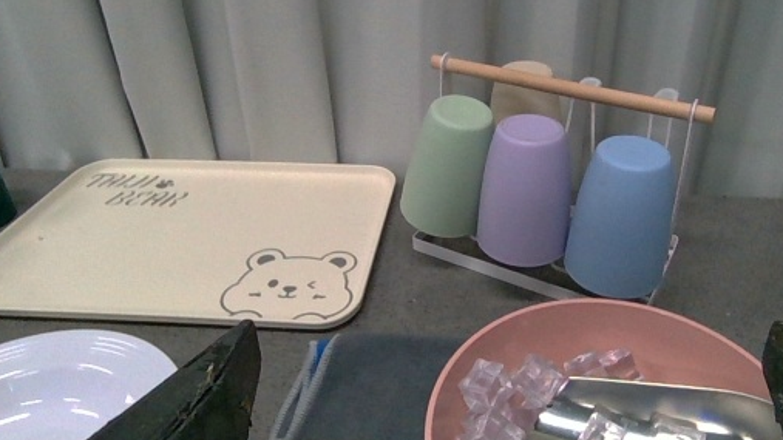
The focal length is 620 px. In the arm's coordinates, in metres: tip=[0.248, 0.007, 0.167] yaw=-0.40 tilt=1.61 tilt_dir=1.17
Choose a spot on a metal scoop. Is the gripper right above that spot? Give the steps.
Metal scoop: at (681, 437)
Going straight down, the gripper lands: below the picture
Error right in the picture ≈ 0.105 m
Error up in the picture ≈ 0.142 m
Picture right, in the arm's axes = (cos(yaw), sin(yaw)) = (cos(-0.40), sin(-0.40)) = (0.921, -0.389)
Picture up, in the arm's axes = (-sin(yaw), cos(yaw)) = (0.389, 0.921)
Move = error right × picture right + error up × picture up = 0.105 × (0.921, -0.389) + 0.142 × (0.389, 0.921) = (0.152, 0.090) m
New position = tip + move = (0.248, 0.007) + (0.152, 0.090) = (0.400, 0.097) m
Distance to move = √(0.152² + 0.090²) = 0.177 m
Lined up (within 0.02 m)? 0.177 ≥ 0.02, so no
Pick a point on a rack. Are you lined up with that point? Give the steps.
Rack: at (572, 90)
Going straight down, the gripper lands: below the picture
Error right in the picture ≈ 0.091 m
Error up in the picture ≈ 0.428 m
Picture right, in the arm's axes = (cos(yaw), sin(yaw)) = (cos(-0.40), sin(-0.40)) = (0.921, -0.389)
Picture up, in the arm's axes = (-sin(yaw), cos(yaw)) = (0.389, 0.921)
Move = error right × picture right + error up × picture up = 0.091 × (0.921, -0.389) + 0.428 × (0.389, 0.921) = (0.250, 0.359) m
New position = tip + move = (0.248, 0.007) + (0.250, 0.359) = (0.498, 0.366) m
Distance to move = √(0.250² + 0.359²) = 0.437 m
Lined up (within 0.02 m)? 0.437 ≥ 0.02, so no
